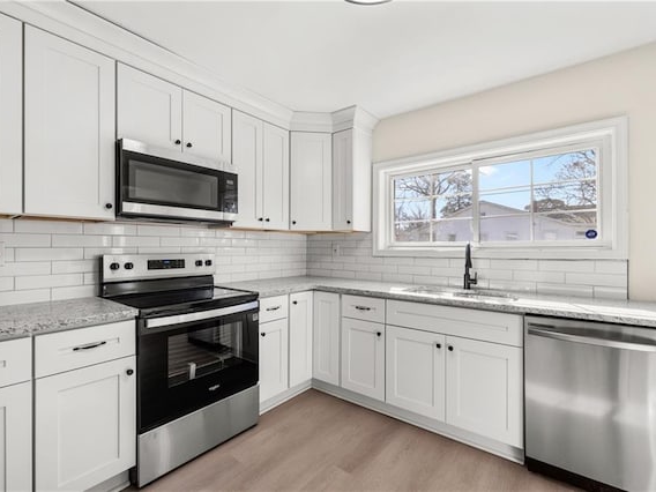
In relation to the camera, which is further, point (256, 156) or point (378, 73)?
point (256, 156)

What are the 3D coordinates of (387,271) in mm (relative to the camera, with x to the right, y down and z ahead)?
(548, 239, 3156)

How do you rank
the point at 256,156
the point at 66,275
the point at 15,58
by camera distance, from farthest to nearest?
1. the point at 256,156
2. the point at 66,275
3. the point at 15,58

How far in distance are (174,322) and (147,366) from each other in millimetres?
246

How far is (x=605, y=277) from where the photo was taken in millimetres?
2186

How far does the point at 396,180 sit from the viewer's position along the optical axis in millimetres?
3299

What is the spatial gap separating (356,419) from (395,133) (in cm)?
243

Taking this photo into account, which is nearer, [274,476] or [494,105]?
[274,476]

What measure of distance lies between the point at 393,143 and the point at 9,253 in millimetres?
2848

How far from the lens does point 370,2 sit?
1.57 meters

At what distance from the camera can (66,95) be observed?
5.78 ft

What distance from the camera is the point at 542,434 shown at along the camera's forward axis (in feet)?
6.15

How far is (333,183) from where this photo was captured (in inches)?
126

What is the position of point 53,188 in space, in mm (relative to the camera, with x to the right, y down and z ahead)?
(-1395, -291, 1727)

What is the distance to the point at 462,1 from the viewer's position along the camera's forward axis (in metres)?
1.68

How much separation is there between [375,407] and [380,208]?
5.64ft

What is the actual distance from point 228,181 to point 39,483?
1.86 metres

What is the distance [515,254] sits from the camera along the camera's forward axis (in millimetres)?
2504

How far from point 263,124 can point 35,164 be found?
1624mm

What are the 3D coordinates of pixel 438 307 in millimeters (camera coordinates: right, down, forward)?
(715, 400, 2222)

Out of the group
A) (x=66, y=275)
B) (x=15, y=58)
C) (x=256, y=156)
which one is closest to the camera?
(x=15, y=58)

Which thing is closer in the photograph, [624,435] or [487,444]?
[624,435]

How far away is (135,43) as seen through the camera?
1970 millimetres
